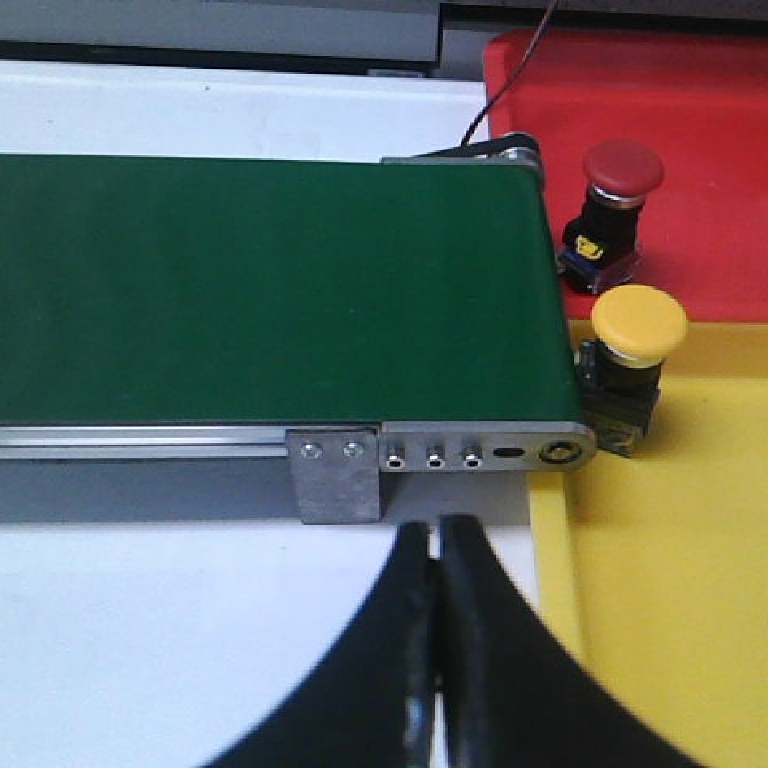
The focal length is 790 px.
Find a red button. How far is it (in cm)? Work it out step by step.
Pixel: (623, 167)
Endpoints: (584, 168), (663, 168)
Apparent size = 663 − 584 = 79 px
Physical size ≈ 3.7 cm
Distance from the camera = focal length × physical size / apparent size = 790 × 3.7 / 79 = 37.0 cm
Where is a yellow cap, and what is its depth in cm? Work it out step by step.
Pixel: (640, 320)
Endpoints: (610, 291), (670, 351)
Apparent size = √((670 − 610)² + (351 − 291)²) = 85 px
Physical size ≈ 3.5 cm
Distance from the camera = focal length × physical size / apparent size = 790 × 3.5 / 85 = 32.5 cm
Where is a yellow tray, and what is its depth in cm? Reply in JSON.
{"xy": [748, 576], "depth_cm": 32.8}
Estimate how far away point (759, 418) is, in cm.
37.9
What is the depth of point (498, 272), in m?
0.335
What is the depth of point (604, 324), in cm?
31.0
